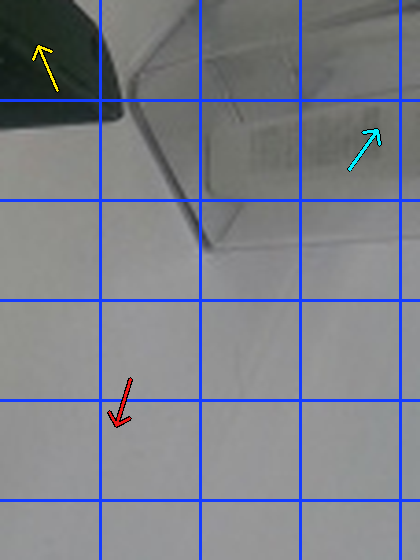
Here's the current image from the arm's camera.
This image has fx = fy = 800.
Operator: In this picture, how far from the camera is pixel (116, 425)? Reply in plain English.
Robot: About 20.5 cm.
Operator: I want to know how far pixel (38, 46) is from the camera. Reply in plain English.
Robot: Close to 6.9 cm.
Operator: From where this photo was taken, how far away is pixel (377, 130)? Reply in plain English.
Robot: That's 18.7 cm.
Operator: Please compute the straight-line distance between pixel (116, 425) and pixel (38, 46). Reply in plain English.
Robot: About 14.8 cm apart.
